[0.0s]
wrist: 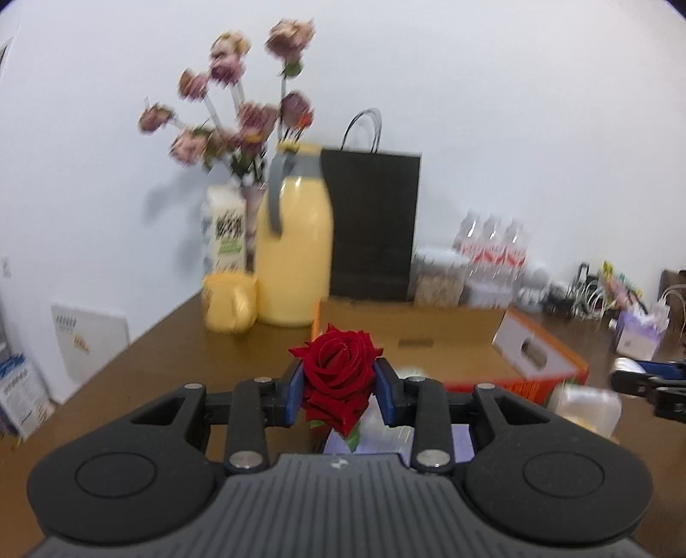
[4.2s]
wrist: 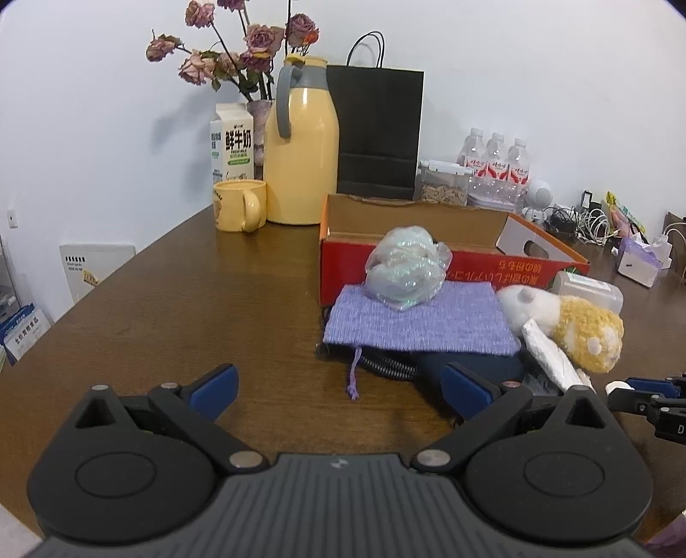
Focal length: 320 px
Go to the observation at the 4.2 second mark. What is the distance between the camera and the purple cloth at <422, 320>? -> 23.8 cm.
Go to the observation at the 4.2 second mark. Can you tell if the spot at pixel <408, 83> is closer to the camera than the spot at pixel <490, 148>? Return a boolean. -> True
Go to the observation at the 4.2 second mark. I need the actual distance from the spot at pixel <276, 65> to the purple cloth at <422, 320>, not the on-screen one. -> 66.8 cm.
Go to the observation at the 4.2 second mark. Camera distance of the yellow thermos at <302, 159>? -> 52.0 cm.
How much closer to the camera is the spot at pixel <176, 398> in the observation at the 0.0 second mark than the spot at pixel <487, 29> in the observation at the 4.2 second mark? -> 47.4 cm.
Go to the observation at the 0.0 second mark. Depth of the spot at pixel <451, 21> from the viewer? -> 59.6 cm.
